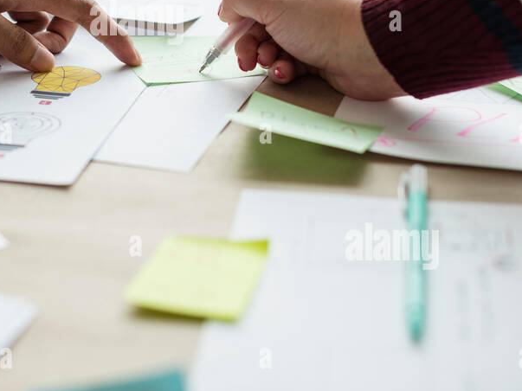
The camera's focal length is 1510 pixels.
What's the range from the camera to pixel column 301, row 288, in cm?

65.5 cm, roughly.

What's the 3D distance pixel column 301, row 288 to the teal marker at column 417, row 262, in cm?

5.3 cm or so.

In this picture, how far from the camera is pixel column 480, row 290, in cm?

Estimated at 65.3 cm.

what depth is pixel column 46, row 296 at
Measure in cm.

Depth: 65.0 cm.

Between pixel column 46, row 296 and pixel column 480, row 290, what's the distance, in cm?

About 18.8 cm apart.

